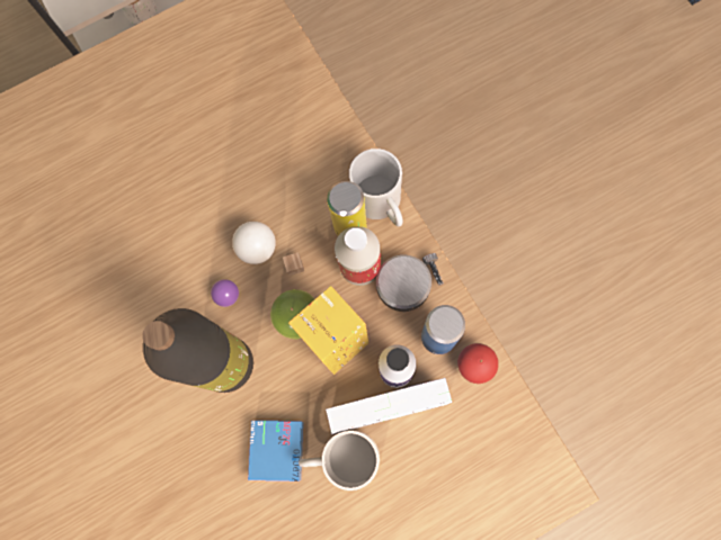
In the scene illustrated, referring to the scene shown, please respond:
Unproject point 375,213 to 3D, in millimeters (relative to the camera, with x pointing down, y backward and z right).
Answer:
(-90, -1016, 24)

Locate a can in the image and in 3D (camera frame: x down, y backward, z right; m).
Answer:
(403,282), at (0.020, -0.983, 0.066)

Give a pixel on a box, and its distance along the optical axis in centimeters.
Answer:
(275, 450), 93.7 centimeters

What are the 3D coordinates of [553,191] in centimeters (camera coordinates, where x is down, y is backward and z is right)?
(-22.9, -188.8, 56.5)

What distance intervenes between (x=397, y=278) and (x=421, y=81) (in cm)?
117.7

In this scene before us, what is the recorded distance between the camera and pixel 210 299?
102.5cm

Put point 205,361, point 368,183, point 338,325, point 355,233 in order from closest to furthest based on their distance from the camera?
point 205,361, point 338,325, point 355,233, point 368,183

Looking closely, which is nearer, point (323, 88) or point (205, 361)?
point (205, 361)

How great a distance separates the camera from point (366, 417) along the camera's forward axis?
0.89 m

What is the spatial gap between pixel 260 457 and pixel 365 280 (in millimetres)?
303

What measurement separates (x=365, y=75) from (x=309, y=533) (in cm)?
145.7

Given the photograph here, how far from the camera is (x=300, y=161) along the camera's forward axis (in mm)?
1077

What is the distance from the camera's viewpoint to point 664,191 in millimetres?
1874

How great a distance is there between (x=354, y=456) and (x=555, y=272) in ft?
3.52

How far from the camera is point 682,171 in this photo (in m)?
1.89

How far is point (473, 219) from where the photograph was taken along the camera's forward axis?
187.6 cm

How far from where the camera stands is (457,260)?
6.064 ft

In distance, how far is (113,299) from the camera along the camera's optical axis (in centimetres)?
103.1

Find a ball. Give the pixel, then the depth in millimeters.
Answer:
(224,293), 983 millimeters

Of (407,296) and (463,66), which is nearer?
(407,296)
